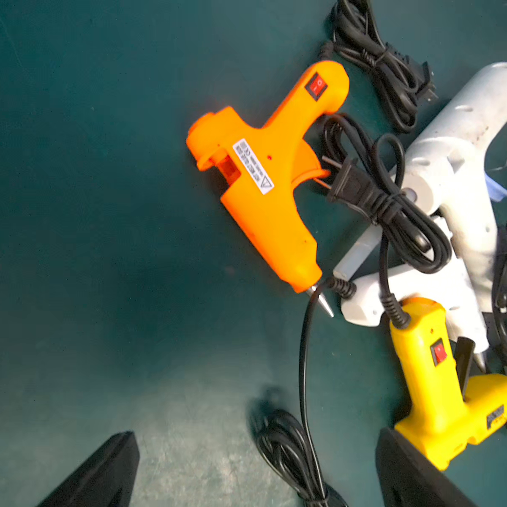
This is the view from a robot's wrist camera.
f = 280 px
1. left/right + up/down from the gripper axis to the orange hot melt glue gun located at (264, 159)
Right 0.1 cm, then up 6.9 cm
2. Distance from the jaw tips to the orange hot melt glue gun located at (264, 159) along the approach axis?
8.8 cm
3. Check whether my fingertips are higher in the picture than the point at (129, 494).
Yes
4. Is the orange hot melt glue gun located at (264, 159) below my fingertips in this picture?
No
